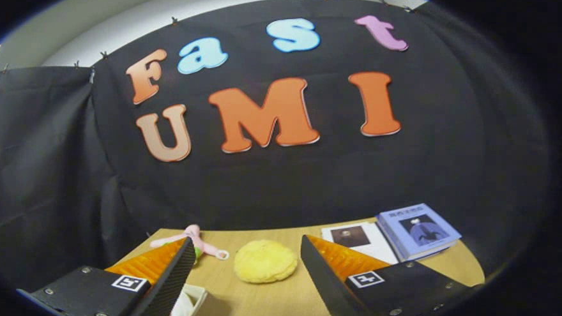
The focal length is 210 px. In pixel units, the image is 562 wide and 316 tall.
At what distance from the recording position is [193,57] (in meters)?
0.677

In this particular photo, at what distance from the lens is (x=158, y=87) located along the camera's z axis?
0.711 metres

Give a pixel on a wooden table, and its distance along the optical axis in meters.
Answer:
[272, 313], 0.339 meters

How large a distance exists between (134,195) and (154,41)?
0.850 metres

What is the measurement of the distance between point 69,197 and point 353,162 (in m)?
1.220

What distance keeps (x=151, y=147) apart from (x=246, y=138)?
1.406 ft

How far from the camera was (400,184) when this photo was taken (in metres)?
0.722

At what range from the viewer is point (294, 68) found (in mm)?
671

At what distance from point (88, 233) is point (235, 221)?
2.478 feet

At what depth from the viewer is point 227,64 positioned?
0.680 meters

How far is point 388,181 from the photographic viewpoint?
724 mm

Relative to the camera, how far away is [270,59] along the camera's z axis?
0.670m

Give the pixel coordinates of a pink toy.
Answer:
(198, 241)

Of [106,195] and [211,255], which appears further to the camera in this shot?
[106,195]

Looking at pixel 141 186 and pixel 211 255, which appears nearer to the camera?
pixel 211 255

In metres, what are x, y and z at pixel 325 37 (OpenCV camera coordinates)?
(0.184, -0.504, 0.642)

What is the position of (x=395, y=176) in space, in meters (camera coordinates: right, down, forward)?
(0.445, 0.073, 0.719)

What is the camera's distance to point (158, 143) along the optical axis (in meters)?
0.760
